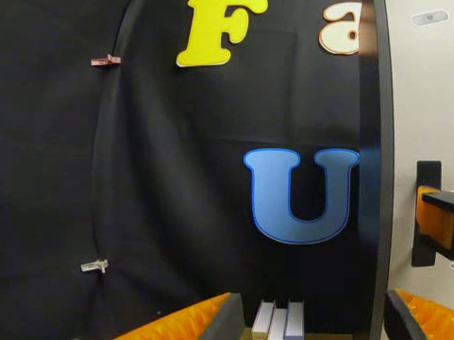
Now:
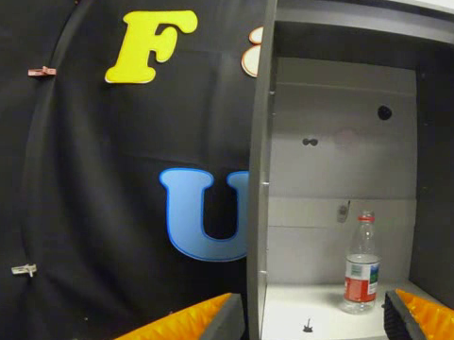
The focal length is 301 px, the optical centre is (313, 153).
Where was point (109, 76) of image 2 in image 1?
[180, 60]
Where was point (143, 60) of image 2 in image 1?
[216, 42]
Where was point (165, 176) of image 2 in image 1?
[249, 157]
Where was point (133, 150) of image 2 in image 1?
[213, 133]
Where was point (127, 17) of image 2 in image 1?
[192, 1]
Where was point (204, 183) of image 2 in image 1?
[291, 163]
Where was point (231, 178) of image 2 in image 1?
[319, 155]
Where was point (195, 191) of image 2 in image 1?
[282, 171]
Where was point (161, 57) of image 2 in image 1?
[235, 38]
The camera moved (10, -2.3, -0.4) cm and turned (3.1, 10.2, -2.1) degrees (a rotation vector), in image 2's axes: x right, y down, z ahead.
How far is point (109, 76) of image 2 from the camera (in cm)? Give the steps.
In image 1: (180, 60)
Lens distortion: too large to triangulate
Estimated depth ≈ 77.8 cm
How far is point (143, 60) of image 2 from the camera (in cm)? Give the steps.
In image 1: (216, 42)
Lens distortion: too large to triangulate
Estimated depth ≈ 81.2 cm
